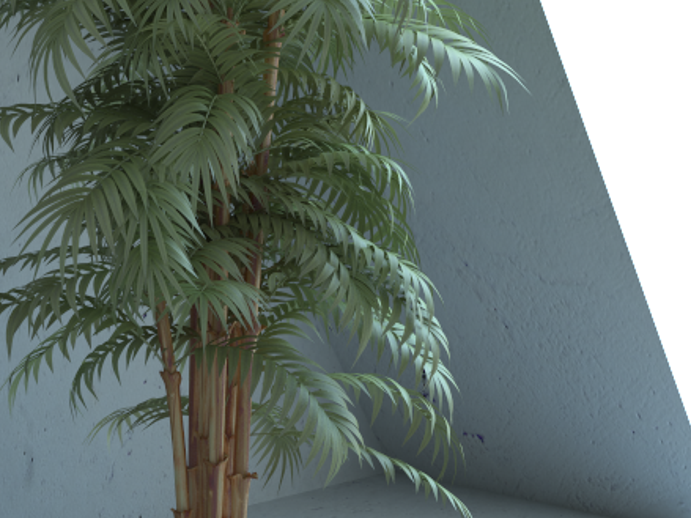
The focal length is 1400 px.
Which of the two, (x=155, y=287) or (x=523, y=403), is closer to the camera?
(x=155, y=287)

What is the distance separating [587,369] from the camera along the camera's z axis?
3.65 metres

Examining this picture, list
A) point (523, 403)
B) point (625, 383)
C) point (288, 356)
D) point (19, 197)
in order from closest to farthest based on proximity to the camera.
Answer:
point (288, 356), point (19, 197), point (625, 383), point (523, 403)

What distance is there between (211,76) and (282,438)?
74 centimetres

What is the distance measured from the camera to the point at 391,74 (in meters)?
3.33

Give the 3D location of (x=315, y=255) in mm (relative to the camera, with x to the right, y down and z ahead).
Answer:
(-47, -6, 2177)

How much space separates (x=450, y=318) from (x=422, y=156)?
56cm

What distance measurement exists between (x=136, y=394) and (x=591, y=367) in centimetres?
117

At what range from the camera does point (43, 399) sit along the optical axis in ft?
11.2

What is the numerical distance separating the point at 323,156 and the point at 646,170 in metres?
1.30

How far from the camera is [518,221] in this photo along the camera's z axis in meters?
3.43

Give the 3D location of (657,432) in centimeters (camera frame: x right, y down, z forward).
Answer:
(79, 44, 367)

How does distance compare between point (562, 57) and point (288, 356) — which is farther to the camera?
point (562, 57)

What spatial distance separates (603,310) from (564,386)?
0.35 metres

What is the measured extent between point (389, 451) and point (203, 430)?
2.14 meters

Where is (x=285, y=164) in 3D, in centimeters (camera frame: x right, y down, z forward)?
(-10, -16, 229)

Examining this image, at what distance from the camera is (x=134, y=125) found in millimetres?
2128

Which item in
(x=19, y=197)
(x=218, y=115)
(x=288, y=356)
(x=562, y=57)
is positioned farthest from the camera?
(x=19, y=197)

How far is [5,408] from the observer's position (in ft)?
10.9

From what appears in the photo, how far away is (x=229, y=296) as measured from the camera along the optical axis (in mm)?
2021

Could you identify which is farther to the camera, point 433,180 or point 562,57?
point 433,180

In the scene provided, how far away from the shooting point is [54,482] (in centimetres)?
345

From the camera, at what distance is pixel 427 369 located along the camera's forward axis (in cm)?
230
